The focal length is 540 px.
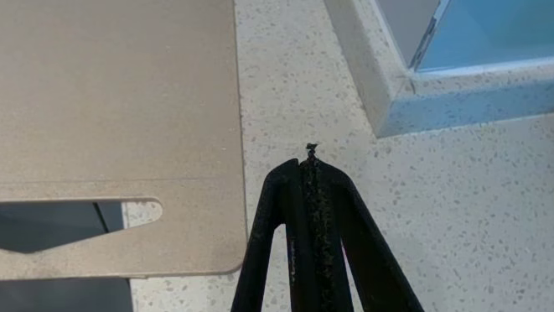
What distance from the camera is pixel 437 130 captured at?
379 mm

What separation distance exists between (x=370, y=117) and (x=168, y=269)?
170 millimetres

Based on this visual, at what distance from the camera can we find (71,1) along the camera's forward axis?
1.341 ft

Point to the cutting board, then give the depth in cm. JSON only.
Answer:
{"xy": [51, 52], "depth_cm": 38.0}

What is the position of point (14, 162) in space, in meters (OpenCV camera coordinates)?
(-0.165, 0.004, 0.331)

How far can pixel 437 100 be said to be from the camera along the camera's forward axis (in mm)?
351

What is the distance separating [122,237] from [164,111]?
95 mm

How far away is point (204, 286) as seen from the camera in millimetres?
302

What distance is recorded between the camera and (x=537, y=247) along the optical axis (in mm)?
340

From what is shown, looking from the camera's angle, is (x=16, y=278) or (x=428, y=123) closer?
(x=16, y=278)

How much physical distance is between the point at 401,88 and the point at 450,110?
0.045 meters

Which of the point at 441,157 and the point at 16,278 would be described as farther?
the point at 441,157

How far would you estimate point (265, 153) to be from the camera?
0.354m

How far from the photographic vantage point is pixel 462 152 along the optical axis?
0.372m

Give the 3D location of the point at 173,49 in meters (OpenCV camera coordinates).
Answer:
(-0.075, -0.076, 0.392)

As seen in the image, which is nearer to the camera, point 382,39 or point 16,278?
point 16,278

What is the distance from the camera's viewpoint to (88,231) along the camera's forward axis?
12.57 inches

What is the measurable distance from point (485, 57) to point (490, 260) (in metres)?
0.126
